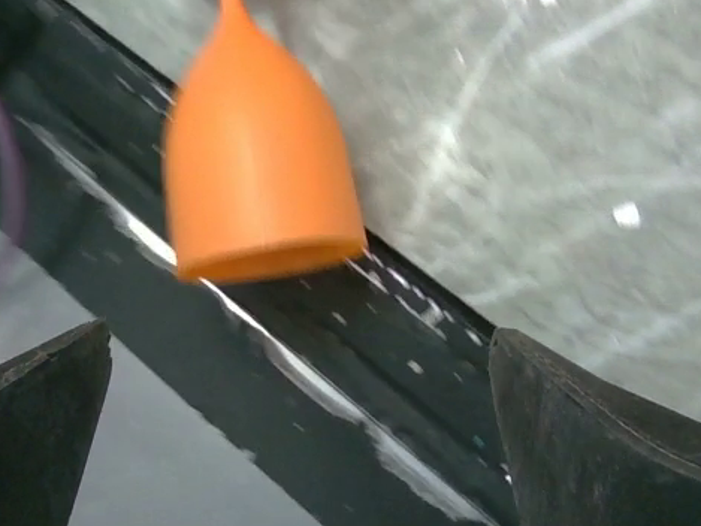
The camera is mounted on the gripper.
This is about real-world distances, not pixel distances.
The estimated distance from the spot at pixel 541,6 to the spot at pixel 631,458 is 10in.
The scene depth at the spot at pixel 29,41 is 14in.
Of the two, the spot at pixel 631,458 and the spot at pixel 447,443, the farther is the spot at pixel 447,443.
Measured from the camera, the spot at pixel 150,307 is 13in away.
The distance from the camera to the spot at pixel 374,81 comes out to 12in.
The scene depth at the spot at pixel 541,6 is 12in.
